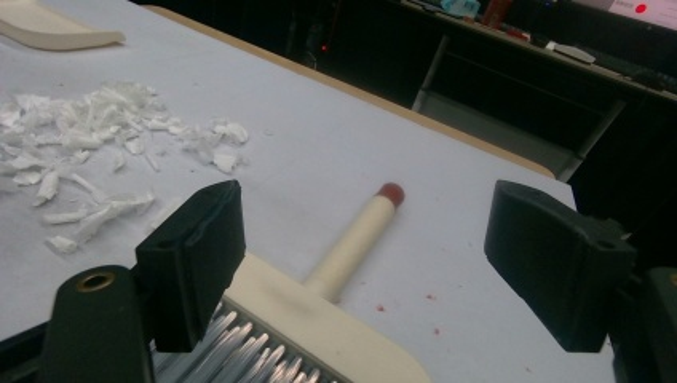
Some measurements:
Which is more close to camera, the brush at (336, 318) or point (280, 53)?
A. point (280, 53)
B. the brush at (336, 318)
B
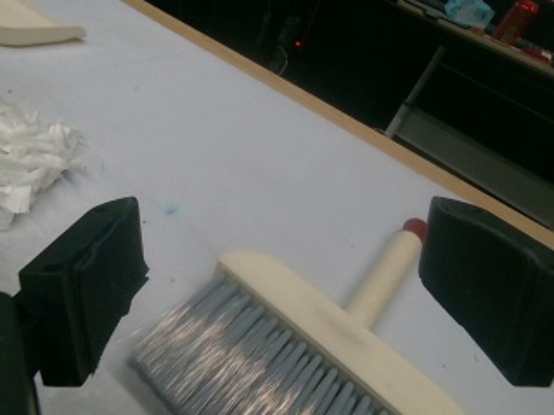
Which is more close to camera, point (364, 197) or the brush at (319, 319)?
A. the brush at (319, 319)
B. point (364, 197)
A
